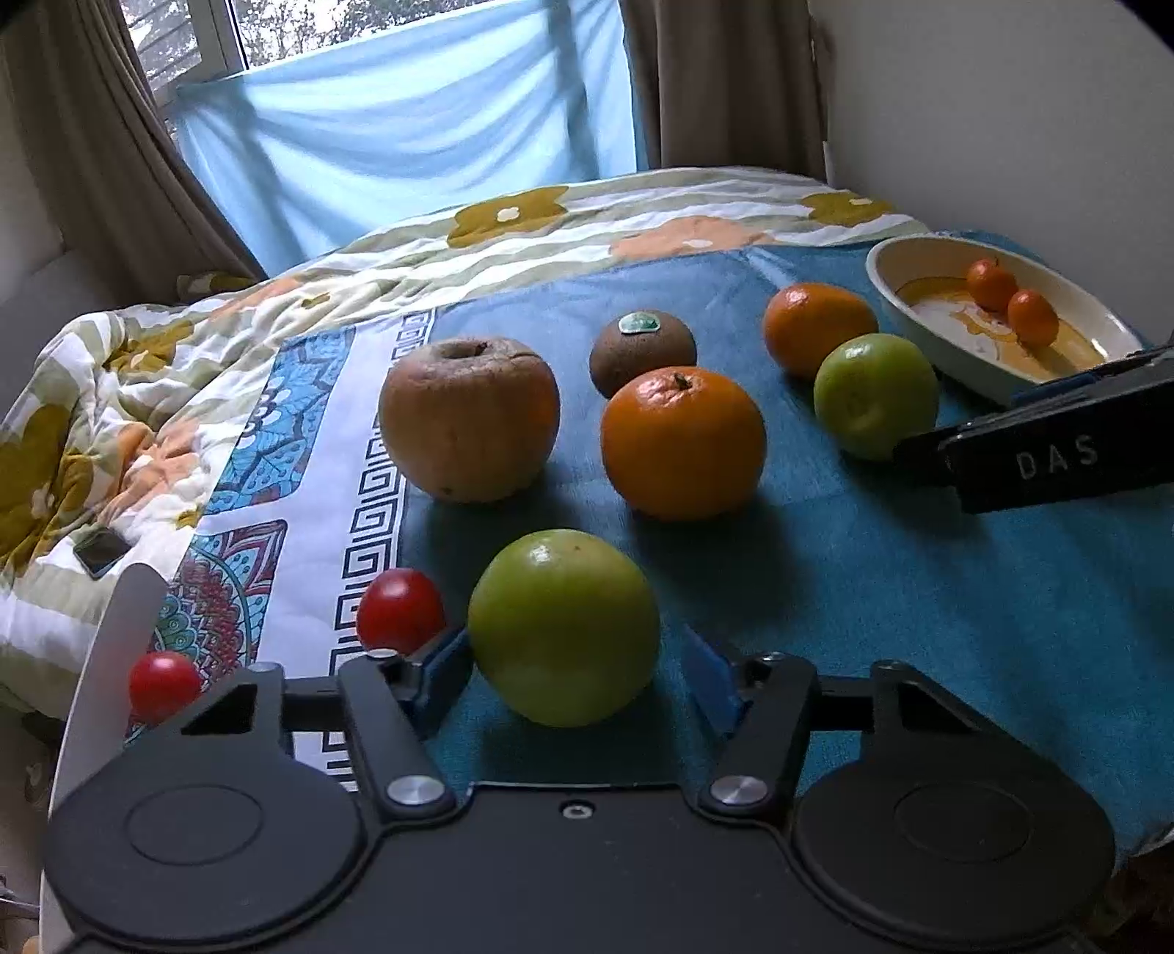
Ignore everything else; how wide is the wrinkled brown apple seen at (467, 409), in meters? 0.071m wide.
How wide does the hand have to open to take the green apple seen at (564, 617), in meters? My estimate is 0.049m.
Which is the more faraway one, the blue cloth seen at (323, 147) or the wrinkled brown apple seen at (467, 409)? The blue cloth is the farther one.
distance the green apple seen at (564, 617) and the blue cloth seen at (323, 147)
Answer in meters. roughly 1.706m
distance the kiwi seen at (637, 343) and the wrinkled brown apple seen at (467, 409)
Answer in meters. Close to 0.090m.
